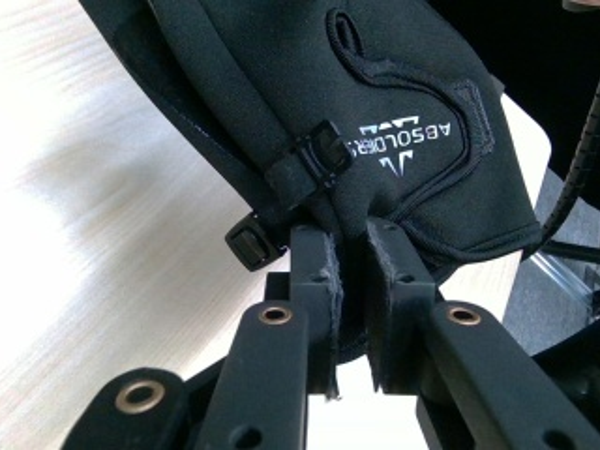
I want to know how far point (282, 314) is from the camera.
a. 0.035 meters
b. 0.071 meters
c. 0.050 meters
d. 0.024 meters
b. 0.071 meters
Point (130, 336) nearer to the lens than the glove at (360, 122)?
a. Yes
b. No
b. No
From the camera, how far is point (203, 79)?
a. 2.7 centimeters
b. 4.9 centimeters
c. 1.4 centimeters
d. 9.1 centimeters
d. 9.1 centimeters
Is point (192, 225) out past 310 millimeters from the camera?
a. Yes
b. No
b. No
